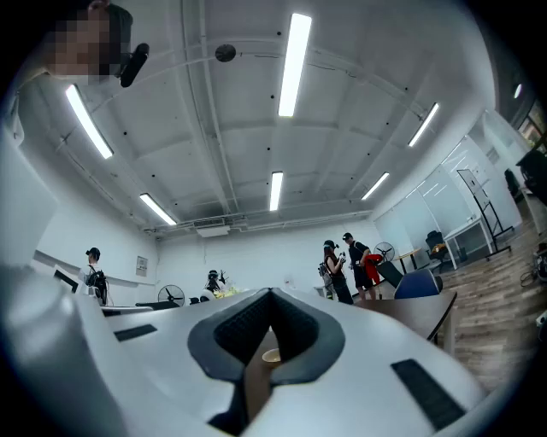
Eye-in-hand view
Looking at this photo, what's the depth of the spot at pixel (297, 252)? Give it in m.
About 3.815 m.
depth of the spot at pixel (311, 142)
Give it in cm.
Around 257.7 cm.
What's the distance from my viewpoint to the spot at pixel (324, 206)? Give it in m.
Somewhere near 4.499 m.
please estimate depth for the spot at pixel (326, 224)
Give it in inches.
The depth is 171.6 in.
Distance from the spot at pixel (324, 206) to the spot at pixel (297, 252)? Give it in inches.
About 79.2 in, straight-line.
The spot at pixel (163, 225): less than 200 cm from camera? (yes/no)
No
